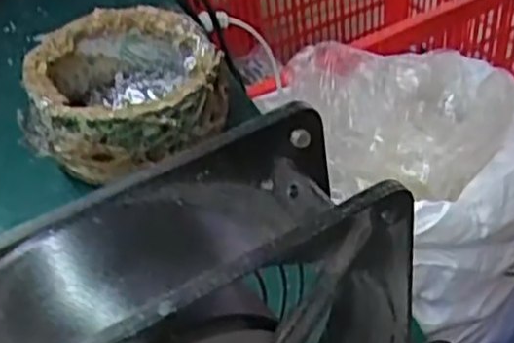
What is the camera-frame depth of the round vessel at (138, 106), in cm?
32.5
